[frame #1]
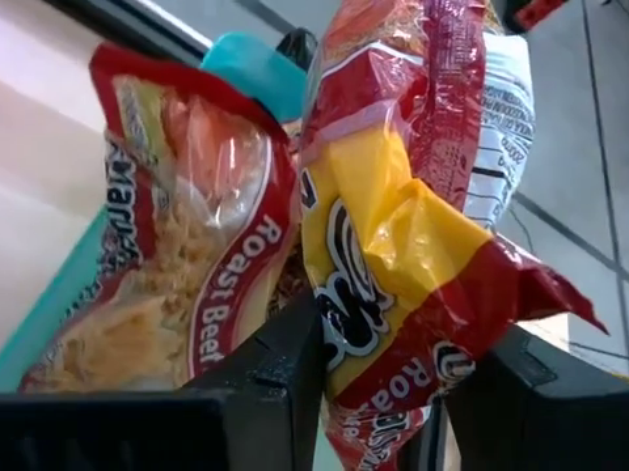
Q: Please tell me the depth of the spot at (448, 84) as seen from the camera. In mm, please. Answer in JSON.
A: {"value_mm": 88}
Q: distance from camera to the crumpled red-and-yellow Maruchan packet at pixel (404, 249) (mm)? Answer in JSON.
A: {"value_mm": 69}
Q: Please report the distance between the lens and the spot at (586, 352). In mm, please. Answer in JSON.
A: {"value_mm": 1840}
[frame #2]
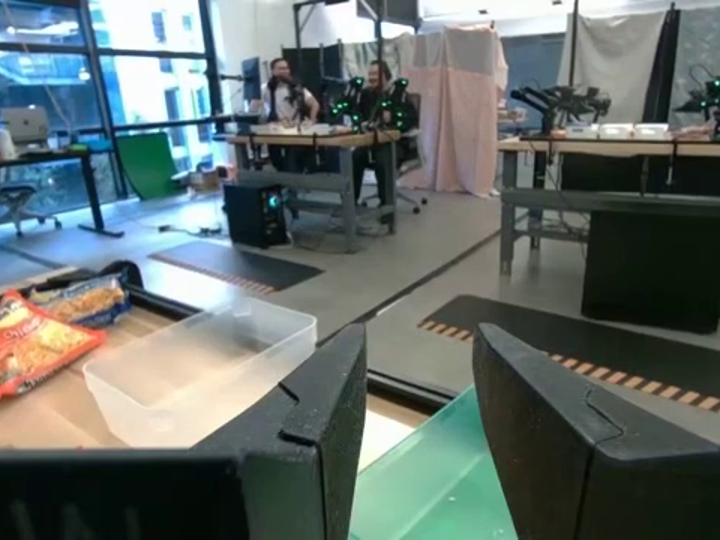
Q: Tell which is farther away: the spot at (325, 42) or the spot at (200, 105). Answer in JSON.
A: {"value": "spot at (200, 105)"}
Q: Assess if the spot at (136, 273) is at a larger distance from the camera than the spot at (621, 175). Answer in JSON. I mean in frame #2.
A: {"value": false}
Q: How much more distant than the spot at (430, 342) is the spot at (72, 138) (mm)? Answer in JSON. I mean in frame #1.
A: {"value_mm": 140}
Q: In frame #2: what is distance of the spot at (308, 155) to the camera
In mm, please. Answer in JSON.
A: {"value_mm": 3523}
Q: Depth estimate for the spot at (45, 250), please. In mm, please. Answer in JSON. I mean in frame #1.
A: {"value_mm": 190}
